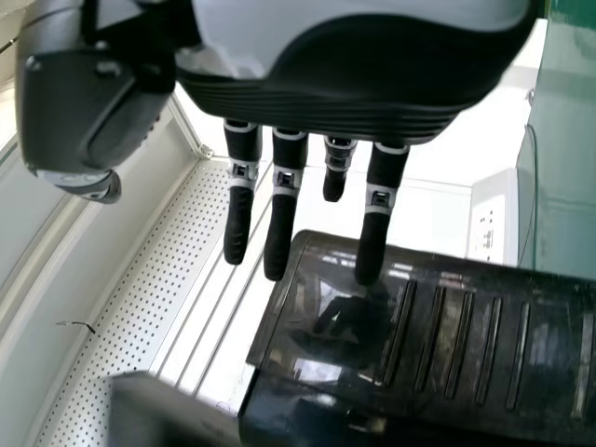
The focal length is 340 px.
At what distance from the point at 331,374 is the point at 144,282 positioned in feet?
2.748

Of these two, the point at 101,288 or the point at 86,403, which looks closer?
the point at 86,403

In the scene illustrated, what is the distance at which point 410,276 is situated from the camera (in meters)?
0.208

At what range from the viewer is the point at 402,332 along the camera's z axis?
0.189m

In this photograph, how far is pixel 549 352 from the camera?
155mm

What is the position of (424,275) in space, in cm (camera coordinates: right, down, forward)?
(7.3, 4.7, 20.6)

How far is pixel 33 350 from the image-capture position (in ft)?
2.070

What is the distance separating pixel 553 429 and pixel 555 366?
0.037 metres

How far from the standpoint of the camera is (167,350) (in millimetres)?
740

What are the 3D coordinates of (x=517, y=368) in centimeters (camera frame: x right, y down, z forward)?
(11.8, 9.5, 15.7)

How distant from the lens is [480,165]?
749 millimetres

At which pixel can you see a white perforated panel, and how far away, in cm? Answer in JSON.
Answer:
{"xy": [176, 242], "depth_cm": 92.7}

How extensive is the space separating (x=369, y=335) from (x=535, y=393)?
10.6 cm

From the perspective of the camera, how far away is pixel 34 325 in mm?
632

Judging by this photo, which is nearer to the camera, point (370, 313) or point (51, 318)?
point (370, 313)

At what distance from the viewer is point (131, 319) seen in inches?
31.70

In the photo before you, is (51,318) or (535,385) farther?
(51,318)

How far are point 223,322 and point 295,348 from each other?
636mm
